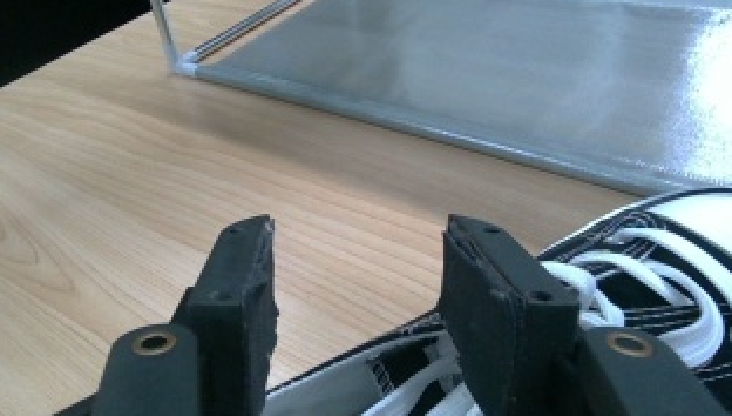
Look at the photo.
What is the depth value of the surface at (90,146)? (Unit: centimeters)
Answer: 35.9 cm
Tell me the distance between the camera and the surface at (221,327). (Unit: centimeters)
Answer: 7.1 cm
How far does the camera sit from the surface at (369,22)? (Unit: centimeters)
Answer: 46.2 cm
The surface at (517,377) to the surface at (90,146), how far? (Unit: centimeters)
Answer: 36.8 cm
